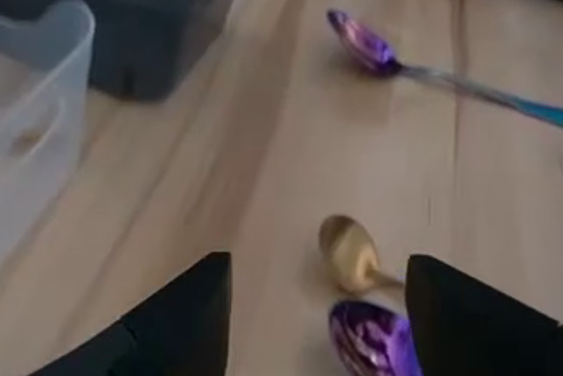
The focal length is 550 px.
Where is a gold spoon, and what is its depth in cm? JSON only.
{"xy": [347, 245], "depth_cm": 26.2}
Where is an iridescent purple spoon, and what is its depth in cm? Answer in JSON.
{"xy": [369, 329], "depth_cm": 22.6}
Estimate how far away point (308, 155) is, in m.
0.322
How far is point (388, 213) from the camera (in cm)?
30.8
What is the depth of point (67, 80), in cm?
21.8
